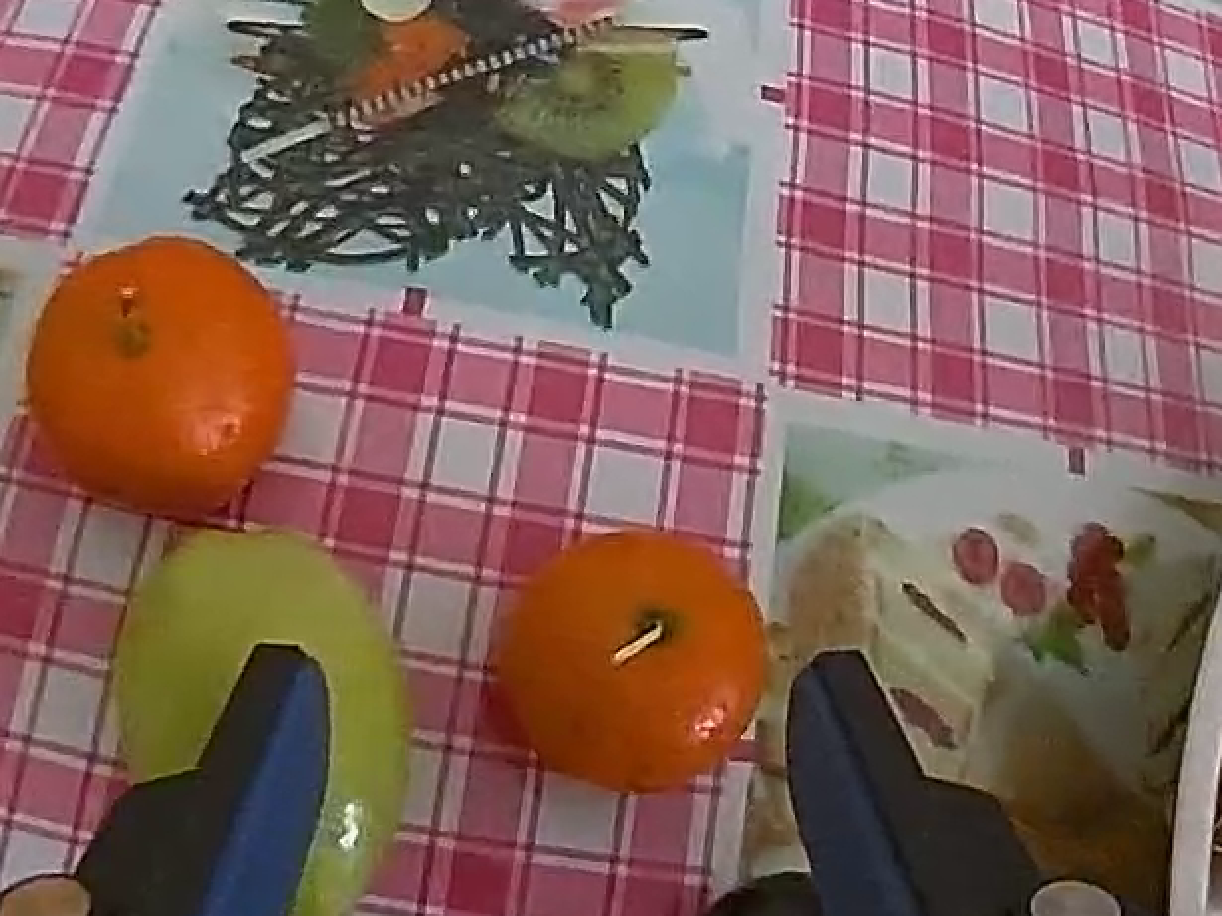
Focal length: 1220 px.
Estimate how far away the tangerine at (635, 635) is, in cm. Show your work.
Real span ≈ 3.6 cm
Opposite edges: (595, 788), (662, 533)
Span in the image = √((662 - 595)² + (788 - 533)²) = 264 px
Distance = focal length × real span / span in the image = 1220 × 3.6 / 264 = 16.6 cm
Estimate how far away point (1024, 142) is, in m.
0.234
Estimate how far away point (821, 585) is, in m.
0.190
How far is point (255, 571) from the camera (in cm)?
14.7
